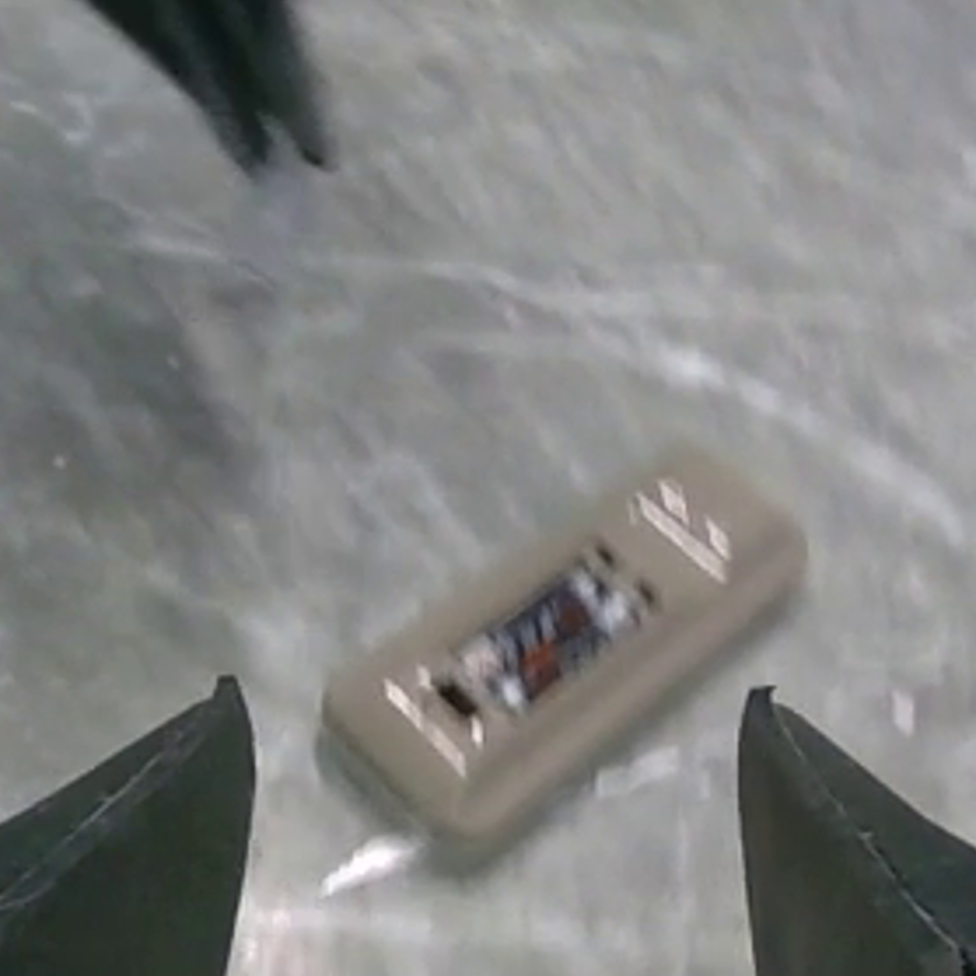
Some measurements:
| width (the grey-tan remote control at [488, 704]) (inches) | 1.9 |
